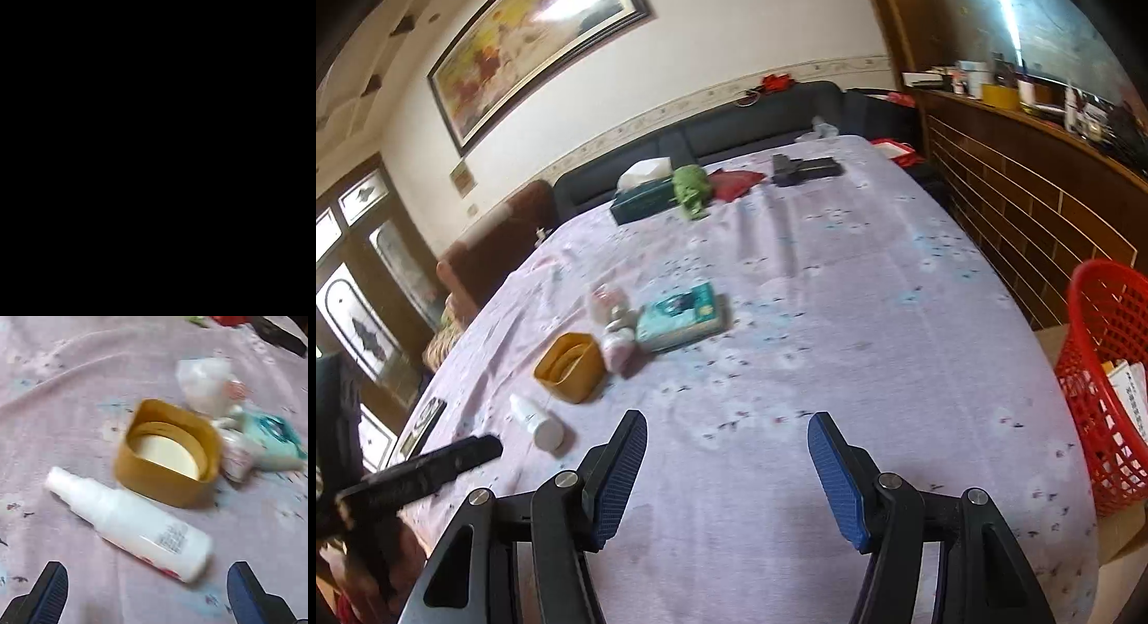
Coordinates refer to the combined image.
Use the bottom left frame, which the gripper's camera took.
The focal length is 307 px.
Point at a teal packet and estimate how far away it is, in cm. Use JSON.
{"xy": [274, 440], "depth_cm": 25.2}
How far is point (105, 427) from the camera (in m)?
0.227
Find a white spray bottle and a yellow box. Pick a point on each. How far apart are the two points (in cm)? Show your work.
White spray bottle: at (135, 524), depth ≈ 15.8 cm
Yellow box: at (169, 452), depth ≈ 23.0 cm
Offset in the image plane ≈ 5.1 cm
Depth offset = 23.0 − 15.8 = 7.2 cm
Total distance = √(offset in the image plane² + depth offset²) = √(5.1² + 7.2²) = 8.8 cm
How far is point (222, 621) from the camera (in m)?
0.166
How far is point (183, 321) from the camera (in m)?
0.407
